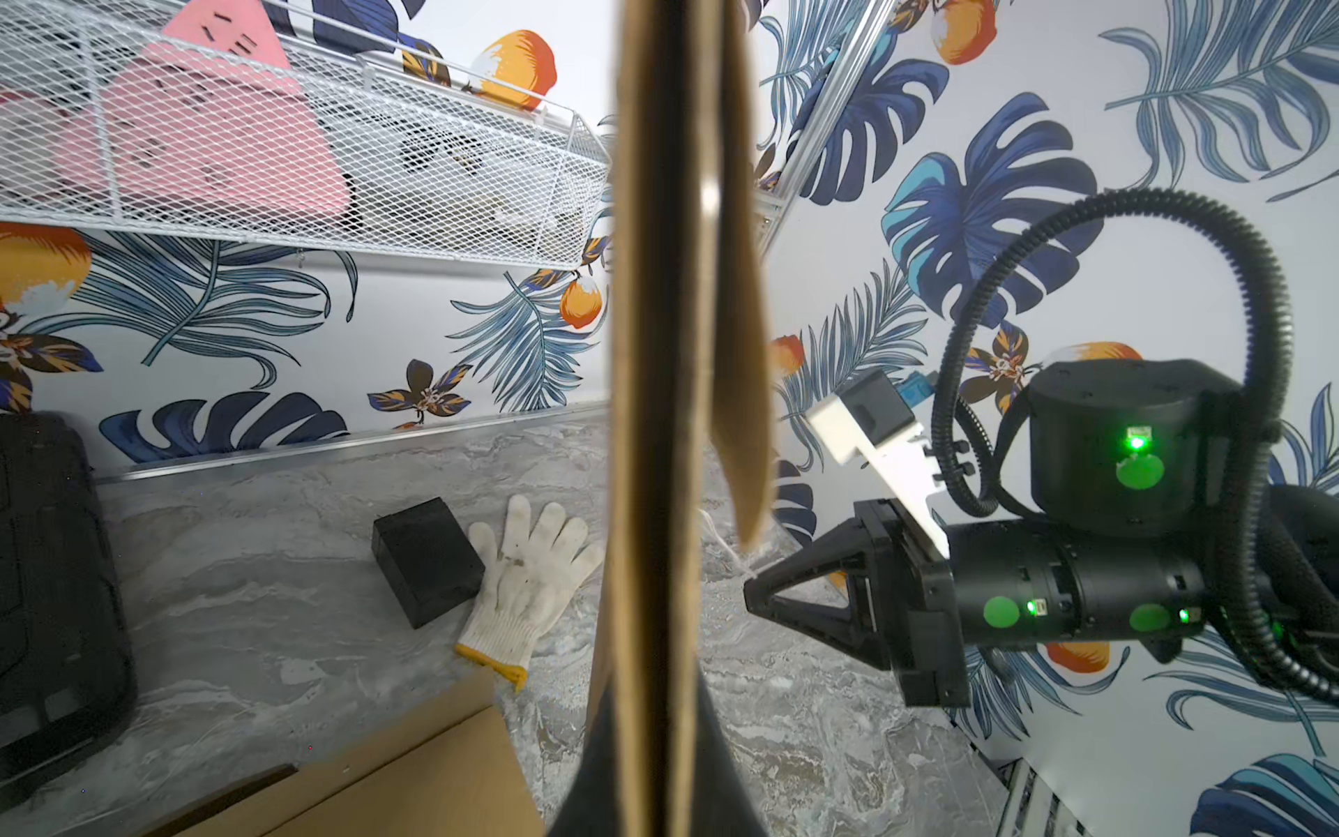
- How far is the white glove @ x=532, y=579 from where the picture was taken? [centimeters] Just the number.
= 53.4
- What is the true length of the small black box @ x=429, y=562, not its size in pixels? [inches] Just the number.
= 4.3
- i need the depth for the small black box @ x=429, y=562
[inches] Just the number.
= 18.4
